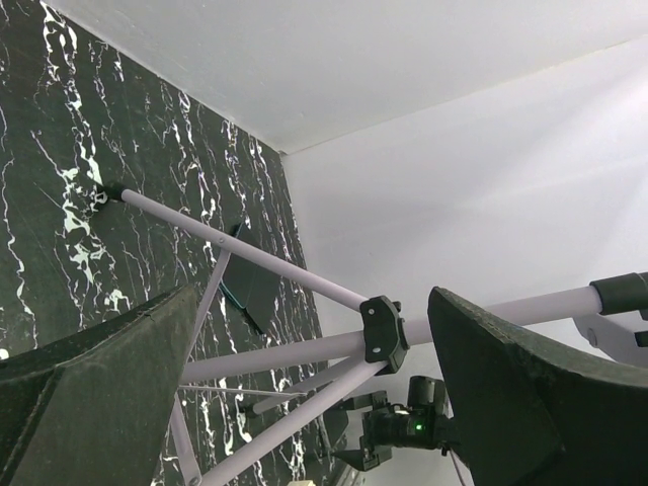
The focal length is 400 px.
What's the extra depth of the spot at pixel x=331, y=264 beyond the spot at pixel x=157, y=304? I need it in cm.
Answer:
83.4 cm
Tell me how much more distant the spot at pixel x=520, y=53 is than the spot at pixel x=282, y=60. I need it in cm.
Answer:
13.4 cm
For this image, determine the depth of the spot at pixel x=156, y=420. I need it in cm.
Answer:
11.3 cm
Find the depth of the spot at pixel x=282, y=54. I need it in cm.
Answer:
60.2 cm
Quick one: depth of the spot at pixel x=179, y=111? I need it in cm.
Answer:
60.0 cm
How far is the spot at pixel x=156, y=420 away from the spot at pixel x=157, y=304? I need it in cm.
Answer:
3.3 cm
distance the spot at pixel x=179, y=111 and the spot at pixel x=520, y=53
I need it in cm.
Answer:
63.9 cm
